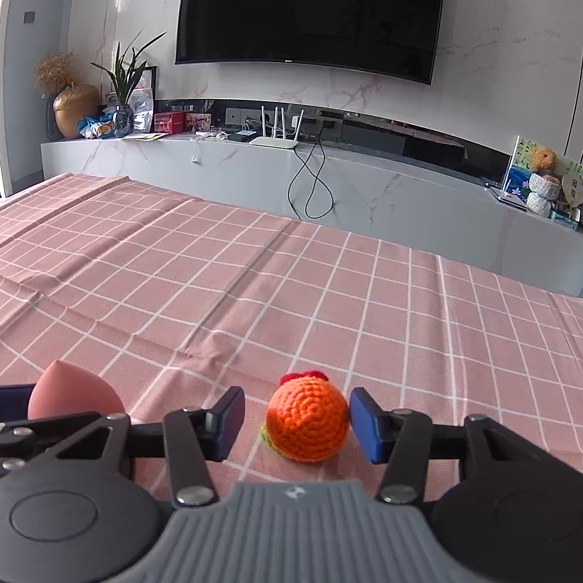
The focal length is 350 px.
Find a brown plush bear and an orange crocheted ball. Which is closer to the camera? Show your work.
Brown plush bear: pixel (544, 157), depth ≈ 109.2 cm
Orange crocheted ball: pixel (307, 421), depth ≈ 15.0 cm
Depths: 15.0 < 109.2
Closer to the camera: orange crocheted ball
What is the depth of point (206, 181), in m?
1.488
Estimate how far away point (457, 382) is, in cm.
23.4
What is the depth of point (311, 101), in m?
1.392
